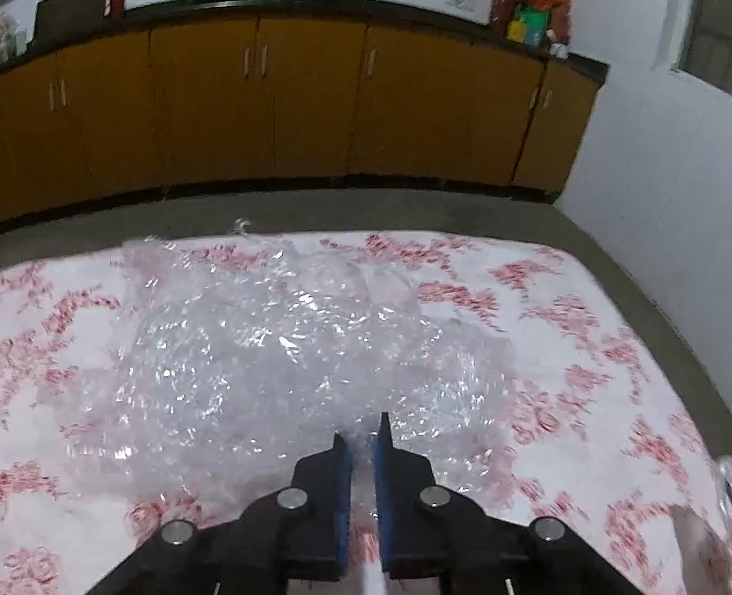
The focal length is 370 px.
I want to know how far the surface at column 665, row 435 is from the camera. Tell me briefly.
The camera sees the surface at column 665, row 435 at a depth of 16.8 centimeters.
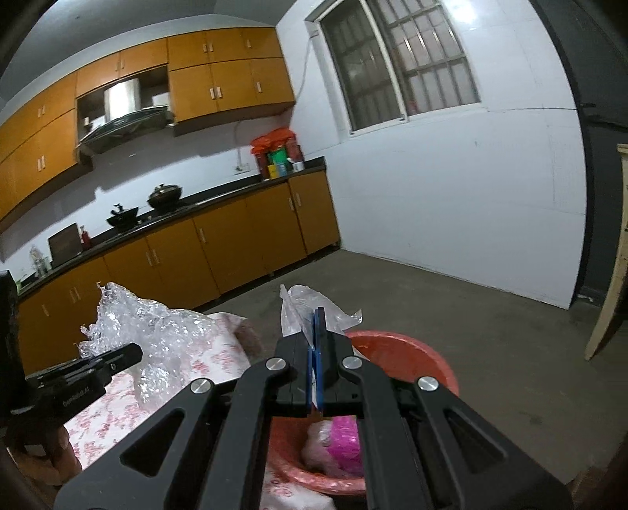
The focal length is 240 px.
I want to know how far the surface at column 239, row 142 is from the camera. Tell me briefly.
The camera sees the surface at column 239, row 142 at a depth of 210.6 centimeters.
